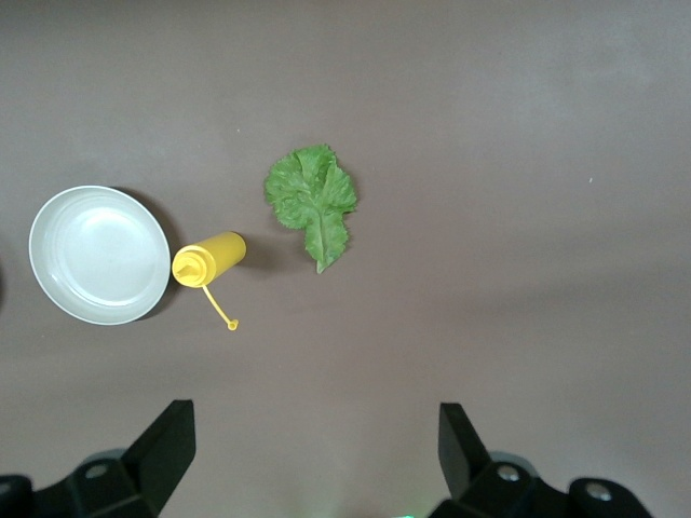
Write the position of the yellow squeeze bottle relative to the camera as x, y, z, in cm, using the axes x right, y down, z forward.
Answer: (-16.3, 0.1, 46.2)
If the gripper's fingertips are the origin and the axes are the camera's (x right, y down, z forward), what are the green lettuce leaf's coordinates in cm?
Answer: (-4.0, -15.1, 40.6)
